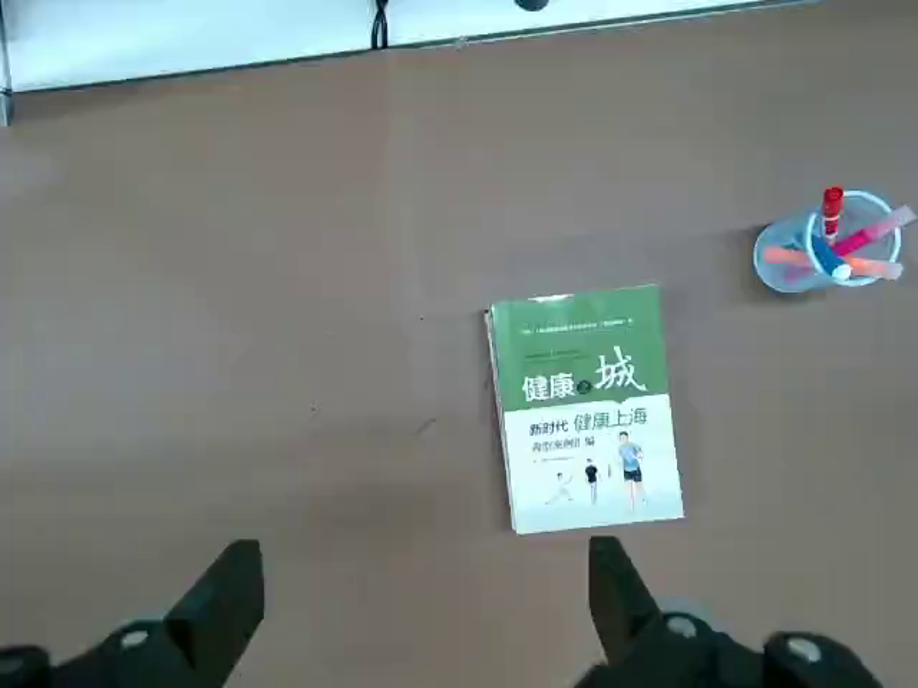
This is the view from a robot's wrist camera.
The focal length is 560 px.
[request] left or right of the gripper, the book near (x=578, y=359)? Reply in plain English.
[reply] In this image, the book sits on the gripper's right.
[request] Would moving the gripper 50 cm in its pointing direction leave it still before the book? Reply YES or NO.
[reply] NO
